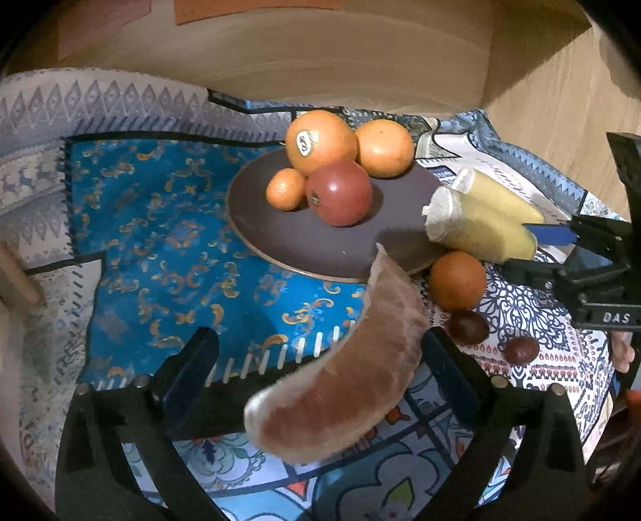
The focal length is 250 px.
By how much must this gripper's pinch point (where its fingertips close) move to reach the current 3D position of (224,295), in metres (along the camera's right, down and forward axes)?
(-0.062, -0.011, 0.019)

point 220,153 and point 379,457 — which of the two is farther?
point 220,153

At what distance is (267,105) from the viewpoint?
0.257 m

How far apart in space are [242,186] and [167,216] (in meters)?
0.080

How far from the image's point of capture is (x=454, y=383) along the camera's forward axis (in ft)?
0.230

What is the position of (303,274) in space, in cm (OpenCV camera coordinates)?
(-0.9, 0.9, 13.6)

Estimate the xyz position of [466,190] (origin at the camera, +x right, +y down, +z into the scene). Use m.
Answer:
(0.114, -0.053, 0.163)

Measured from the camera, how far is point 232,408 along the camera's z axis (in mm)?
97

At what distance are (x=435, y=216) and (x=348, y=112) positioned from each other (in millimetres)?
257

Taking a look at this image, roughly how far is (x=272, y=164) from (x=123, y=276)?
6.83 inches

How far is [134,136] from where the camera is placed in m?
0.139

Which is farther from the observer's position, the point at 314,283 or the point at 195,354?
the point at 314,283

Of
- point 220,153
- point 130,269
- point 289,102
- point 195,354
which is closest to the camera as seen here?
point 195,354

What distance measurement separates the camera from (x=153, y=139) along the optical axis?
0.507 feet

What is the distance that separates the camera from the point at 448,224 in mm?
124

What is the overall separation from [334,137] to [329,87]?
0.169m

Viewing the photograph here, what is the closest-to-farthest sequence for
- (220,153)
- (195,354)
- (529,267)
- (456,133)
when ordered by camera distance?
(195,354) → (529,267) → (220,153) → (456,133)

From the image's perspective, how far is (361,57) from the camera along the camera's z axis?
25.5 centimetres

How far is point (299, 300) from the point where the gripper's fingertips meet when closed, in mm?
24

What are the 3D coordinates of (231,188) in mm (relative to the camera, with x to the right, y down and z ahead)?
(-74, -57, 188)

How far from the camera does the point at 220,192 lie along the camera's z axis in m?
0.228

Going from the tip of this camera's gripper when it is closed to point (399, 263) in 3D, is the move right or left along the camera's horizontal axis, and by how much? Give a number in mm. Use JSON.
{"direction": "right", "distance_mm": 51}

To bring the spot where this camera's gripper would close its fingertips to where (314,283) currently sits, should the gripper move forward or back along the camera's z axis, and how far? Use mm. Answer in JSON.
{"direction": "forward", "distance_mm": 28}

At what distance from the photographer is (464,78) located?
302 millimetres

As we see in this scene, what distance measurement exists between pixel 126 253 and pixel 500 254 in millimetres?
291

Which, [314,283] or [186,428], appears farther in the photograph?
[314,283]

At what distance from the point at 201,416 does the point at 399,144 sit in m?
0.248
